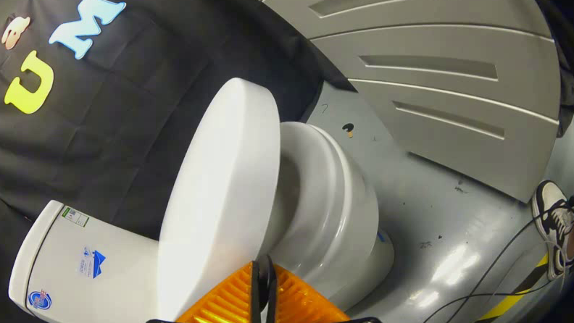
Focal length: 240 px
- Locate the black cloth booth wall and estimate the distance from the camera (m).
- (101, 114), 0.736 m
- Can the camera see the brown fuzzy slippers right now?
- No
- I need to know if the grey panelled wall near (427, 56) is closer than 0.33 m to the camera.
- Yes
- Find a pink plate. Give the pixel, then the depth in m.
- I can't spot any pink plate.
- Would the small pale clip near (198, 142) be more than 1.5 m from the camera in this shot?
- This photo doesn't show any small pale clip.
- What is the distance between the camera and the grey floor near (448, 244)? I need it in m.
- ~0.369 m
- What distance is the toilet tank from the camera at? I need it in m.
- ~0.245 m
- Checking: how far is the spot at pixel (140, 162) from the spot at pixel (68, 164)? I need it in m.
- ~0.371 m
